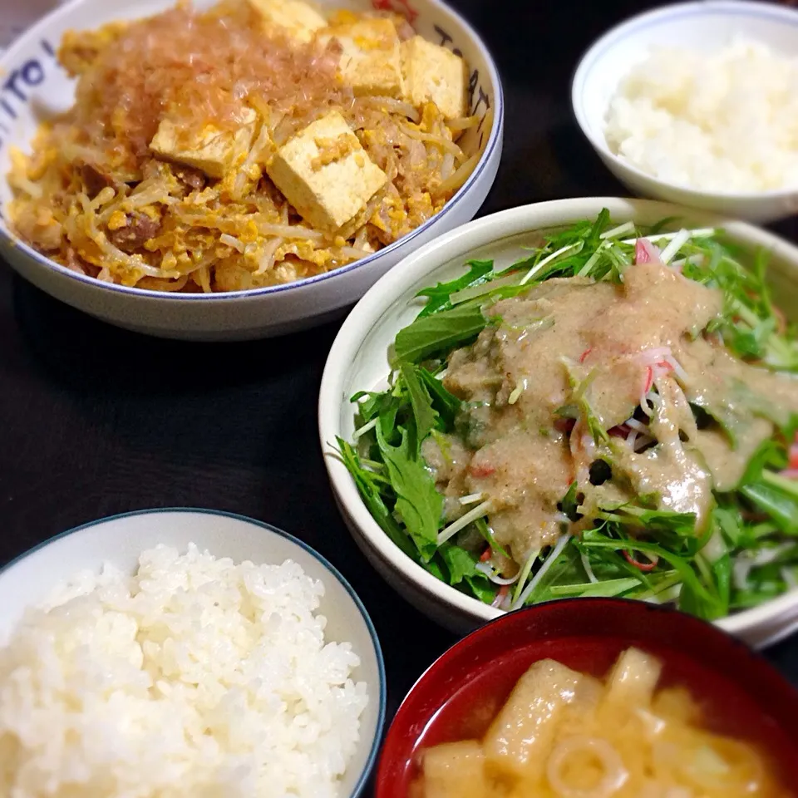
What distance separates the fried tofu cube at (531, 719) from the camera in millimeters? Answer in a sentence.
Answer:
The camera sees the fried tofu cube at (531, 719) at a depth of 312mm.
